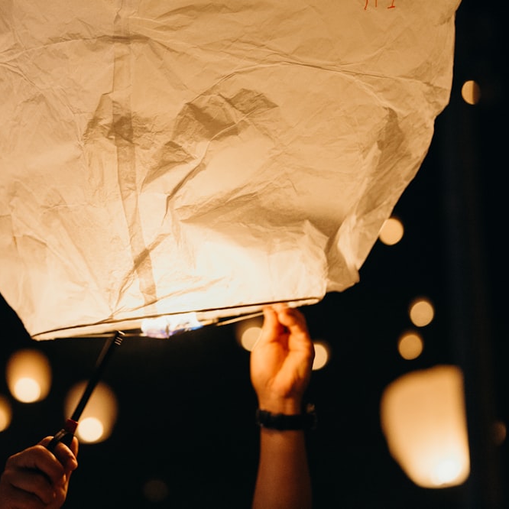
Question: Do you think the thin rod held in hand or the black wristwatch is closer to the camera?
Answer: The thin rod held in hand

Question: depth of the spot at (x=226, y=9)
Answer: Around 619 millimetres

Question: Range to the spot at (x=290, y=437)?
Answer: Around 954 millimetres

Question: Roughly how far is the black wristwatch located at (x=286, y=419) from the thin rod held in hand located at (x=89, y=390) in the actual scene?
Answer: Around 280 millimetres

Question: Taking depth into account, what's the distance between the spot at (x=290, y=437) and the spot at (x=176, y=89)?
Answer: Around 507 millimetres

